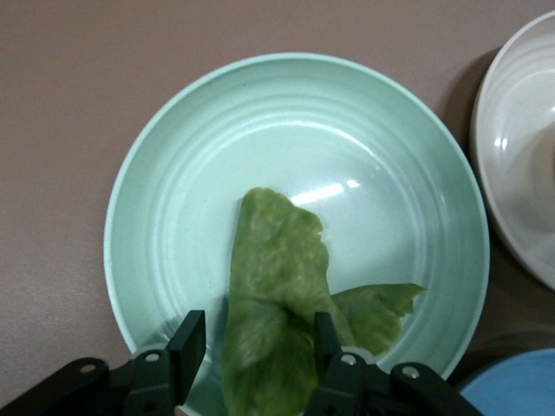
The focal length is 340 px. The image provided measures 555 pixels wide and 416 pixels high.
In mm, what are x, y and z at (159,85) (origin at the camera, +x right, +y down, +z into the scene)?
(-70, -73, 194)

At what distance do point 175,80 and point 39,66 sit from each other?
73mm

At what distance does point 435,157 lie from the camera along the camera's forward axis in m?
0.195

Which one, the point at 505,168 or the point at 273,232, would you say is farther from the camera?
the point at 505,168

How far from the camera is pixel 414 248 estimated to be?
19.9 centimetres

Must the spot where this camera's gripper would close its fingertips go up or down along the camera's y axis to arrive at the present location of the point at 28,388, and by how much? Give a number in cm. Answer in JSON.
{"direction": "down", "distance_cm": 2.5}

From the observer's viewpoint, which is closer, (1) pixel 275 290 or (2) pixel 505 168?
(1) pixel 275 290

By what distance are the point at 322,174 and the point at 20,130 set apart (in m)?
0.166

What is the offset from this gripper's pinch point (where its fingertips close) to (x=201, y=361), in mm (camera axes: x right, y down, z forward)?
(-27, 8, -7)

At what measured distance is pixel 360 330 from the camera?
0.556 ft

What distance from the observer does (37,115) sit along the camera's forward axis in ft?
0.593

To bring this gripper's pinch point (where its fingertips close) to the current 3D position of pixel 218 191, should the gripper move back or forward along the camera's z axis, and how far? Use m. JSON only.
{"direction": "forward", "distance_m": 0.021}

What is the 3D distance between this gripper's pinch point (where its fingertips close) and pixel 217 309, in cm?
2.8

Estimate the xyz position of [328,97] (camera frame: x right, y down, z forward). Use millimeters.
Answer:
(28, -66, 194)

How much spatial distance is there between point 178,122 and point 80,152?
0.060m

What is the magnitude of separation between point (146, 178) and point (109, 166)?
33 millimetres

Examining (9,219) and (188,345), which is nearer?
(188,345)

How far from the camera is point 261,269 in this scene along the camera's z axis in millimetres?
167

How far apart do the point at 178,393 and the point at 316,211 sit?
11.4 centimetres

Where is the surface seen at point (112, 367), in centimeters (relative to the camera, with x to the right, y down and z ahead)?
(-8.7, 8.1, 17.2)

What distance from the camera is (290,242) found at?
173 mm

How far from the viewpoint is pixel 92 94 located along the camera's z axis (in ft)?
0.613

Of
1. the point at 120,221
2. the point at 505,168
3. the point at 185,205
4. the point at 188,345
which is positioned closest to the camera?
the point at 188,345

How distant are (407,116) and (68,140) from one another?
189 mm

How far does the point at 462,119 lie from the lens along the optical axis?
225 millimetres

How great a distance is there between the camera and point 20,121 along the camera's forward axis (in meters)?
0.179

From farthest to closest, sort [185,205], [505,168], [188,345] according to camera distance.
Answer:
[505,168], [185,205], [188,345]
